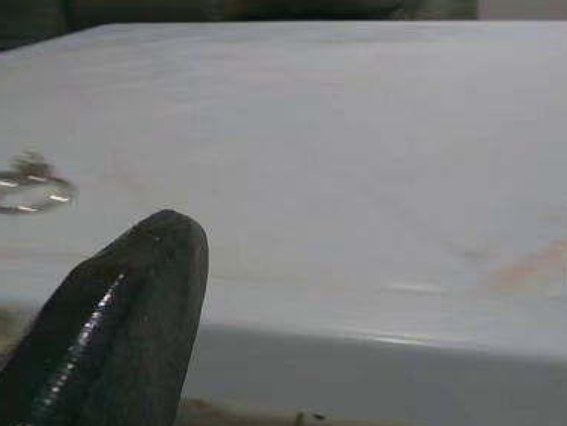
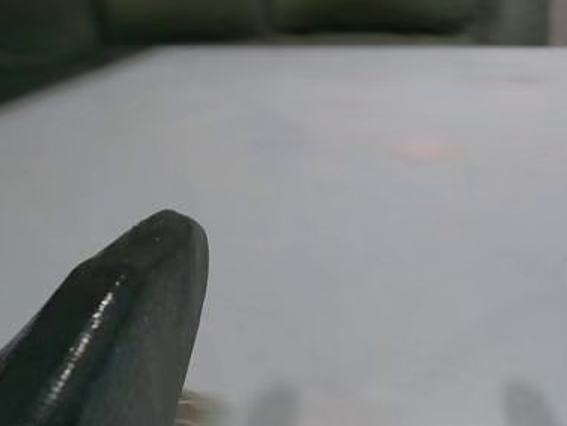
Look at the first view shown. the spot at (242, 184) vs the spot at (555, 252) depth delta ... 0.105 m
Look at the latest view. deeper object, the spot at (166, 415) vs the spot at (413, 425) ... The spot at (413, 425)
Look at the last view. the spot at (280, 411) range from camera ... 0.192 m
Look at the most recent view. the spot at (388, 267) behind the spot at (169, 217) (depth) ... 0.168 m
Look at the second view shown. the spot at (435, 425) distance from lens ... 0.180 m
